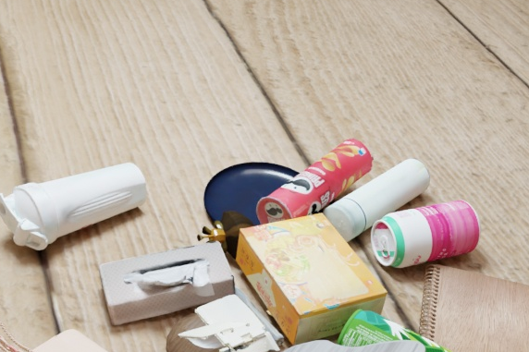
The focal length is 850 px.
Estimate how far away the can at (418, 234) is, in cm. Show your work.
Edges: (371, 246), (479, 221)
Actual size across the view ≈ 17.8 cm
Size in pixels = √((479 − 371)² + (246 − 221)²) = 111 px
Depth = focal length × actual size / size in pixels = 850 × 17.8 / 111 = 136.3 cm
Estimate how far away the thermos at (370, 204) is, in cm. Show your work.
Edges: (334, 227), (425, 166)
Actual size across the view ≈ 18.5 cm
Size in pixels = √((425 − 334)² + (227 − 166)²) = 110 px
Depth = focal length × actual size / size in pixels = 850 × 18.5 / 110 = 143.0 cm
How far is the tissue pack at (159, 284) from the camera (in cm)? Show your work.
Edges: (103, 296), (230, 267)
Actual size across the view ≈ 18.3 cm
Size in pixels = √((230 − 103)² + (296 − 267)²) = 130 px
Depth = focal length × actual size / size in pixels = 850 × 18.3 / 130 = 119.7 cm
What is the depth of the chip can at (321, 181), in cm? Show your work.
Edges: (262, 224), (369, 150)
Actual size across the view ≈ 21.3 cm
Size in pixels = √((369 − 262)² + (224 − 150)²) = 130 px
Depth = focal length × actual size / size in pixels = 850 × 21.3 / 130 = 139.3 cm
